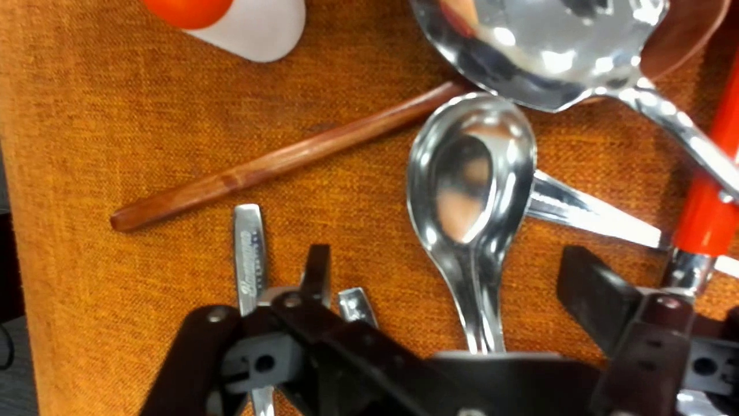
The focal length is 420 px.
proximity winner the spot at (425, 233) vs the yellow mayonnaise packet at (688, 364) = Can't see any yellow mayonnaise packet.
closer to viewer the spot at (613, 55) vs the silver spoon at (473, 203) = The spot at (613, 55).
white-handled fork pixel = Not in the image.
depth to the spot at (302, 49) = 155 mm.
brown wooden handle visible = Yes.
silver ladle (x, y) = (542, 46)
